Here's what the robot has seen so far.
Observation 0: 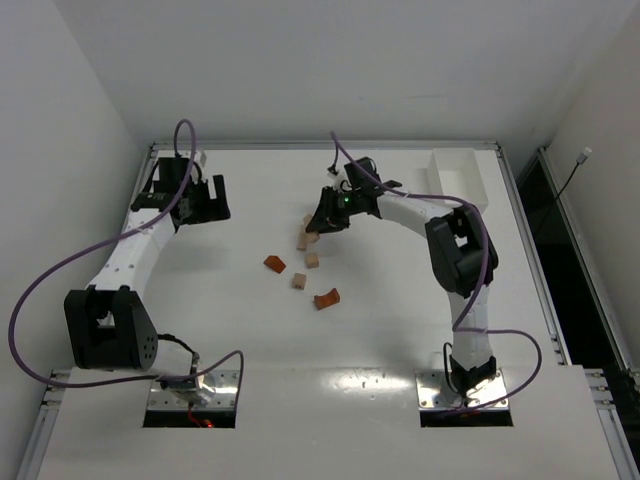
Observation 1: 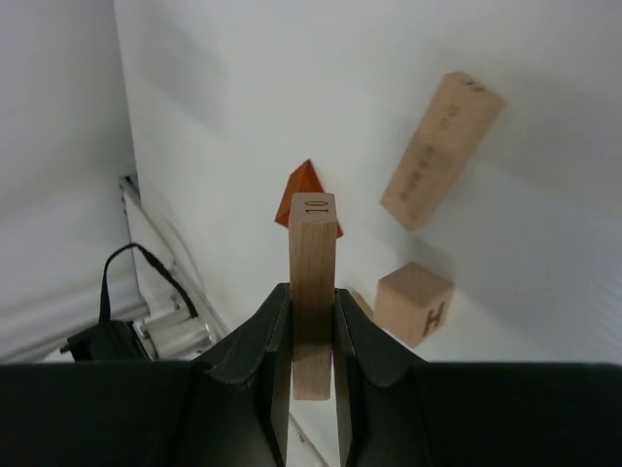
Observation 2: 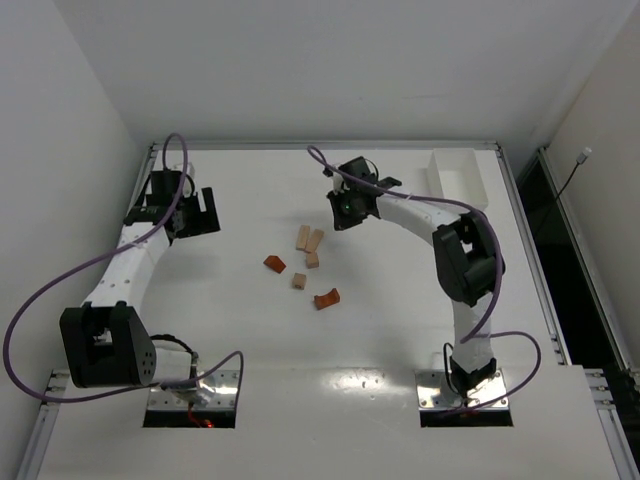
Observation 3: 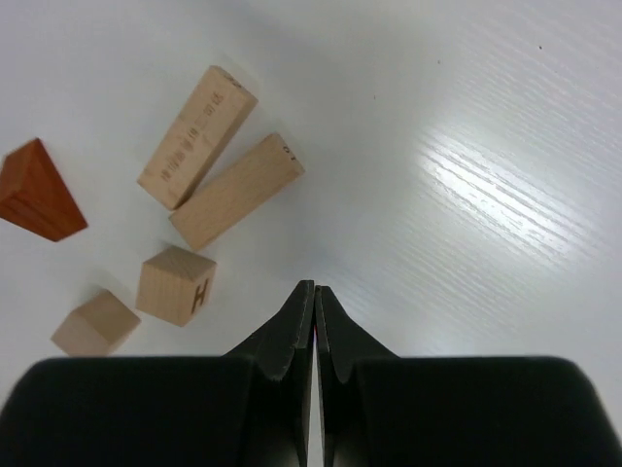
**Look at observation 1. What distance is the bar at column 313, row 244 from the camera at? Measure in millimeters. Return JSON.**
{"answer_mm": 116}

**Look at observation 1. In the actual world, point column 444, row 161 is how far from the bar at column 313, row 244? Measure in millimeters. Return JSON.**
{"answer_mm": 90}

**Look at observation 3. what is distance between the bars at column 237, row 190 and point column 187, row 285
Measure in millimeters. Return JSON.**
{"answer_mm": 57}

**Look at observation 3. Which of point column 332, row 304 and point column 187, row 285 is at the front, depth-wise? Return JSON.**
{"answer": "point column 332, row 304"}

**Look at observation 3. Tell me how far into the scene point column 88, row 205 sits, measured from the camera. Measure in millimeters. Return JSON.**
{"answer_mm": 231}

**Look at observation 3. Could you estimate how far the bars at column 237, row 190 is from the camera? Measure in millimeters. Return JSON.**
{"answer_mm": 196}

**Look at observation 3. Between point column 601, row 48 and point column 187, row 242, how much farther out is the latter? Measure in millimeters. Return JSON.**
{"answer_mm": 47}

